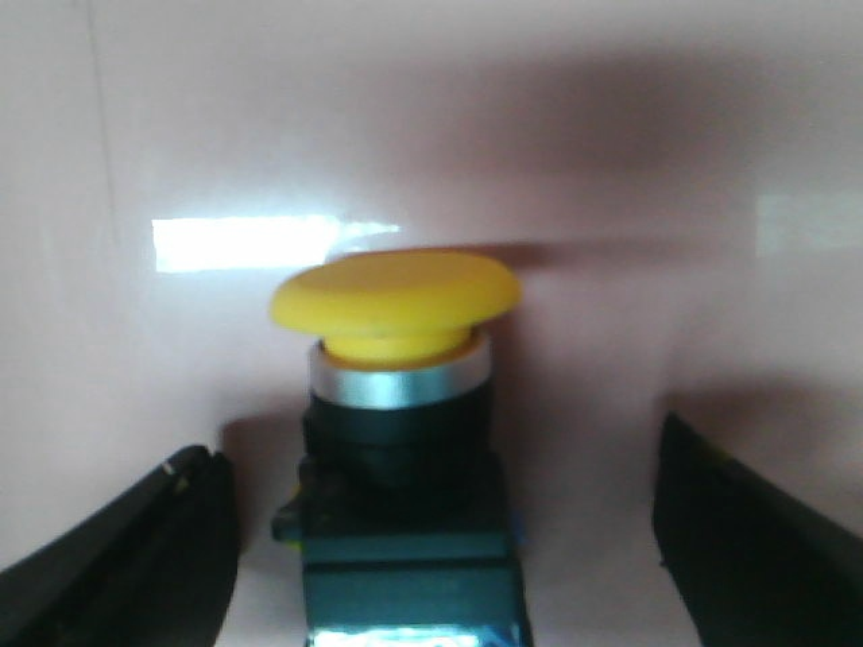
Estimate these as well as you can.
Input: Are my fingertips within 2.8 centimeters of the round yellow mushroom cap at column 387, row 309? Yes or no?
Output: No
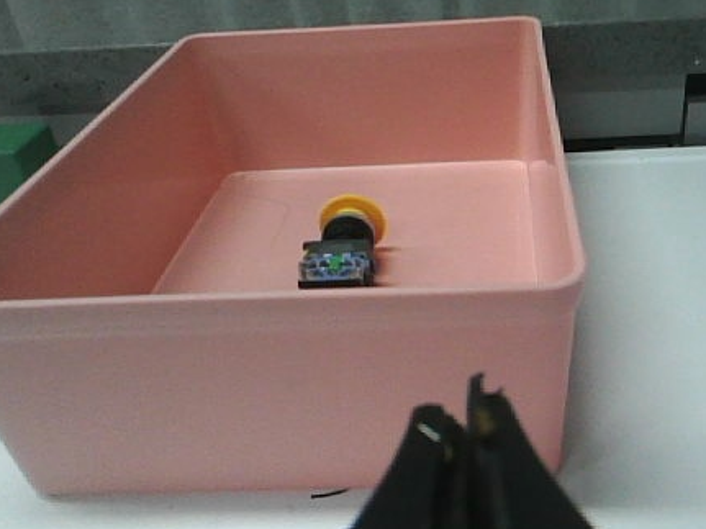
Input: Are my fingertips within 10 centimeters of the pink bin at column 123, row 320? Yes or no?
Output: No
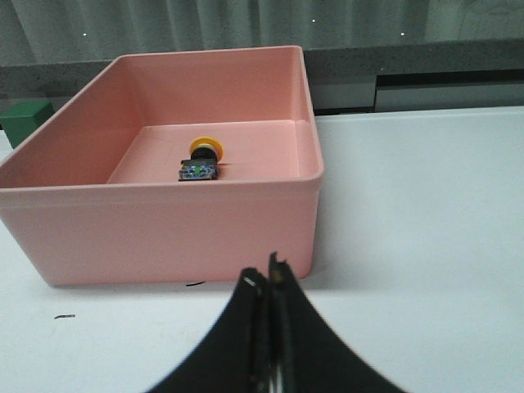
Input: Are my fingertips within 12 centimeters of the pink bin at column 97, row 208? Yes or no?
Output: No
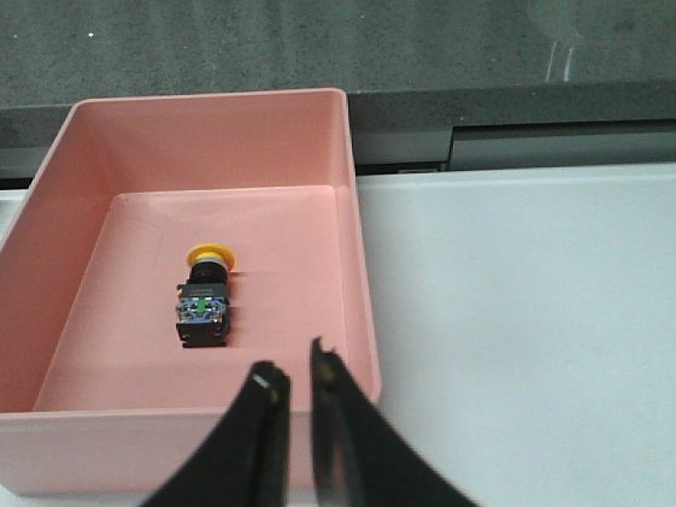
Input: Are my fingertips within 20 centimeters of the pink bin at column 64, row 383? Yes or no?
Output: No
